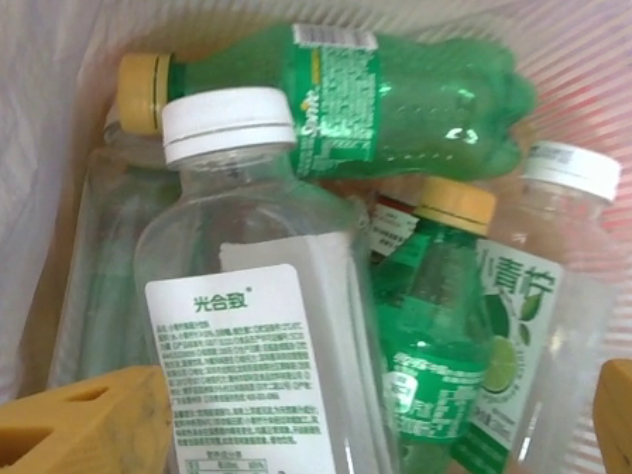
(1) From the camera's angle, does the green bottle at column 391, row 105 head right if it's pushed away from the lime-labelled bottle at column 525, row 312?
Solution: no
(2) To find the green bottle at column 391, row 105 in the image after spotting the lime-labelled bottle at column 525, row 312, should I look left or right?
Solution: left
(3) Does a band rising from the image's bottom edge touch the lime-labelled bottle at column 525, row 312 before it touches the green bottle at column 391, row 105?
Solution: yes
